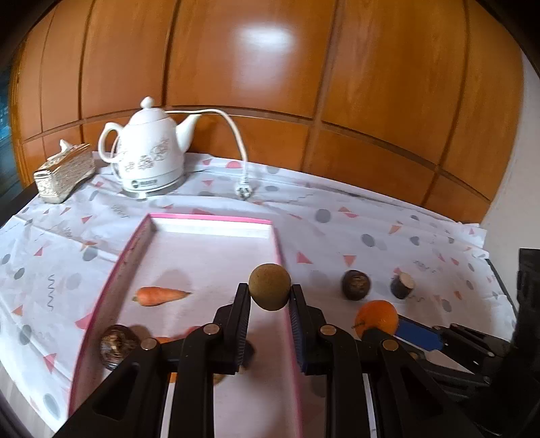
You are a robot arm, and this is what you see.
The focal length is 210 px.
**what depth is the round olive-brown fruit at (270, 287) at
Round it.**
11 cm.

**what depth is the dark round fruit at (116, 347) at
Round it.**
12 cm.

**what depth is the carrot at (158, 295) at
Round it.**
18 cm.

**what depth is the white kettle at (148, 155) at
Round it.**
31 cm.

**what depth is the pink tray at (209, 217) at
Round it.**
28 cm.

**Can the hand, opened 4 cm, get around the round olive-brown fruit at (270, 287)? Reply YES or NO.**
YES.

